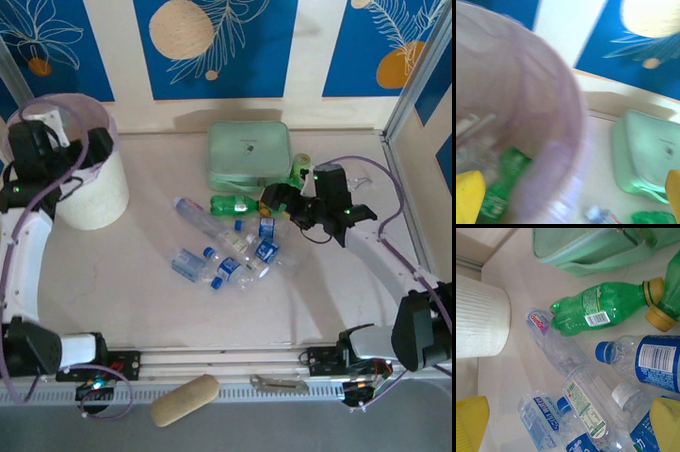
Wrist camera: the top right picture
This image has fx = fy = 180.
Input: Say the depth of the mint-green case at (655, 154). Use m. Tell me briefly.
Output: The distance between the lens and the mint-green case at (655, 154) is 0.472 m.
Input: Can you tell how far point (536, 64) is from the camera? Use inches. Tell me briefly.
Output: The distance between the lens and point (536, 64) is 9.2 in.
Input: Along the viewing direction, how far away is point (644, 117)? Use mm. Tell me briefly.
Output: The camera is separated from point (644, 117) by 538 mm.
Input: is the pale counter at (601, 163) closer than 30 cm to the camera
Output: No
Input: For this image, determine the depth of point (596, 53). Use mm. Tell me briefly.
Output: From where the picture was taken, point (596, 53) is about 461 mm away.
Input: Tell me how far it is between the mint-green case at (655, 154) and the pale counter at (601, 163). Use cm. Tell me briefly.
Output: The mint-green case at (655, 154) and the pale counter at (601, 163) are 14.2 cm apart.
